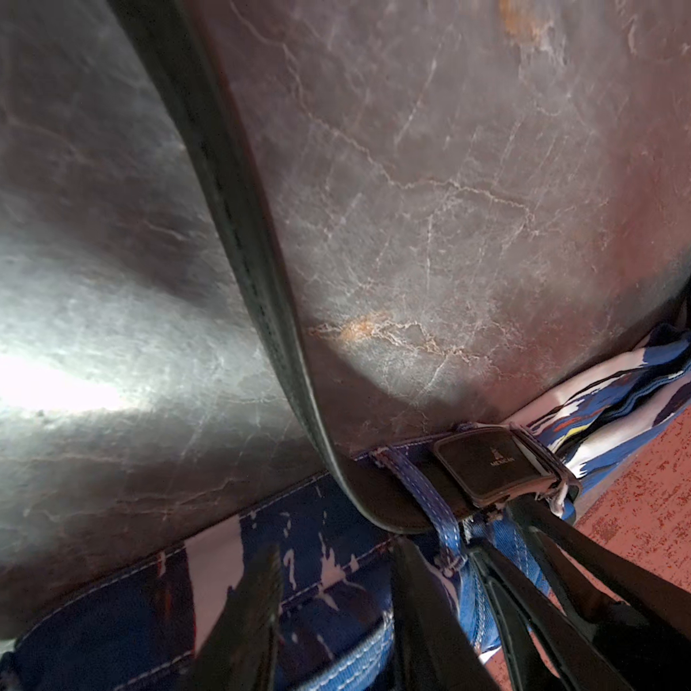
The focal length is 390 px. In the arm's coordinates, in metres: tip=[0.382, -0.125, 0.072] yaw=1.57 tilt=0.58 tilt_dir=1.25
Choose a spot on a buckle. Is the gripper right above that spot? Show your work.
Buckle: at (496, 459)
Where the gripper would land: (247, 408)
Gap right in the picture: about 0.119 m
Gap up in the picture: about -0.077 m
Picture right, in the arm's axes = (cos(yaw), sin(yaw)) = (cos(1.57), sin(1.57)) = (0.001, 1.000)
Picture up, in the arm's axes = (-sin(yaw), cos(yaw)) = (-1.000, 0.001)
Move = gap right * picture right + gap up * picture up = 0.119 * (0.001, 1.000) + (-0.077) * (-1.000, 0.001) = (0.077, 0.119) m
Target = tip + move = (0.382, -0.125) + (0.077, 0.119) = (0.459, -0.006) m
Distance to move = sqrt(0.077^2 + 0.119^2) = 0.142 m
Lined up (within 0.02 m)? 0.142 >= 0.02, so no
